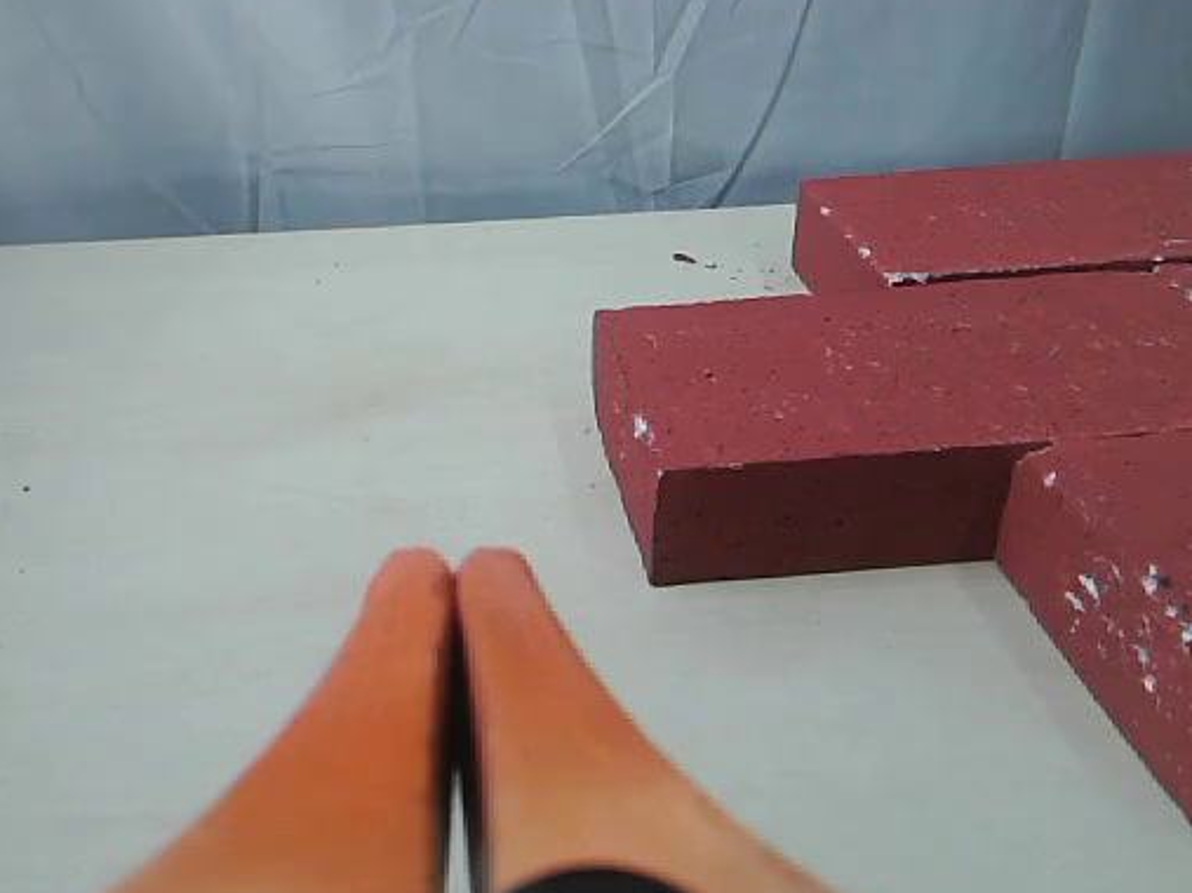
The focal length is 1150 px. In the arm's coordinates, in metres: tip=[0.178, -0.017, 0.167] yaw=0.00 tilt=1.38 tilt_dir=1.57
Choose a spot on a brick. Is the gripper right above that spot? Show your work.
Brick: at (845, 438)
Where the gripper would land: below the image
Error right in the image ~ 0.137 m
Error up in the image ~ 0.233 m
Image right, in the arm's axes = (cos(yaw), sin(yaw)) = (cos(0.00), sin(0.00)) = (1.000, 0.000)
Image up, in the arm's axes = (-sin(yaw), cos(yaw)) = (0.000, 1.000)
Move = error right * image right + error up * image up = 0.137 * (1.000, 0.000) + 0.233 * (0.000, 1.000) = (0.137, 0.233) m
Target = tip + move = (0.178, -0.017) + (0.137, 0.233) = (0.315, 0.216) m
Length of the move = sqrt(0.137**2 + 0.233**2) = 0.270 m
Lined up (within 0.02 m)? 0.270 >= 0.02, so no
